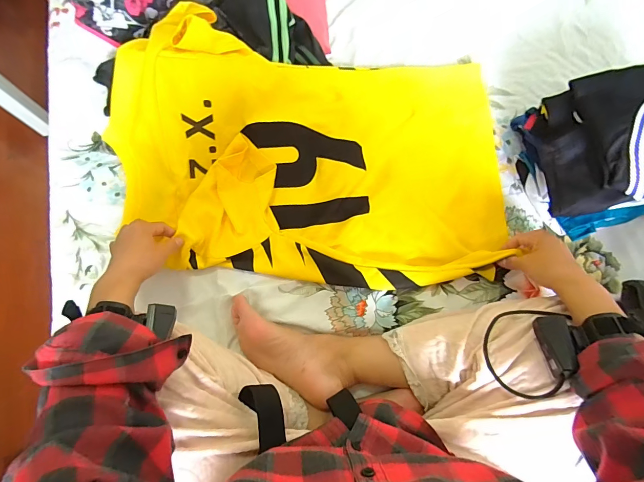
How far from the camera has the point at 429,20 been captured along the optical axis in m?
0.710

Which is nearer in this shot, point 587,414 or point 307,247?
point 587,414

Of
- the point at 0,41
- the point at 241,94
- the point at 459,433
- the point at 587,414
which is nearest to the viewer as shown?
the point at 587,414

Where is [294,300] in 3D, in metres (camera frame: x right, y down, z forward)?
(-0.046, 0.098, 0.550)

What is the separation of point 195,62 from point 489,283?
0.579m

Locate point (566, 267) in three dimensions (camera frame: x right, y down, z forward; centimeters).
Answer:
(32.7, 3.7, 46.3)

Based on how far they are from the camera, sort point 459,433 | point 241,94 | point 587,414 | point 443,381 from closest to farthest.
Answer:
1. point 587,414
2. point 459,433
3. point 443,381
4. point 241,94

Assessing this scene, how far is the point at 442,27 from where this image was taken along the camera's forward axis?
2.311 feet

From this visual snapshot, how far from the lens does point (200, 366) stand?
0.416 m

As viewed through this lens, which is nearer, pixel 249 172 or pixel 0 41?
pixel 249 172

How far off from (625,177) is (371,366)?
431 millimetres

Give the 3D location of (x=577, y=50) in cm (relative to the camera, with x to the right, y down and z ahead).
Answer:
(50.0, -37.3, 69.4)

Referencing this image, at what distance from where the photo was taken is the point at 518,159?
632 mm

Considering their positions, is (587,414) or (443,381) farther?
(443,381)

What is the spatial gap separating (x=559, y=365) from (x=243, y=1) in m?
0.712

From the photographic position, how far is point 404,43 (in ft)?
2.290

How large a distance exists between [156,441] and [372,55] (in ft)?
2.354

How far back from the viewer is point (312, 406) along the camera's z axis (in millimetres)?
492

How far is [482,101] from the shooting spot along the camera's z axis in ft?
2.137

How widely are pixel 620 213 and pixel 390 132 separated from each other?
41.7 centimetres

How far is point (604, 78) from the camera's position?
51.0 centimetres

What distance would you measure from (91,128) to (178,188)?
0.670ft

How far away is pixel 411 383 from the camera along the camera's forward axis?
476 millimetres
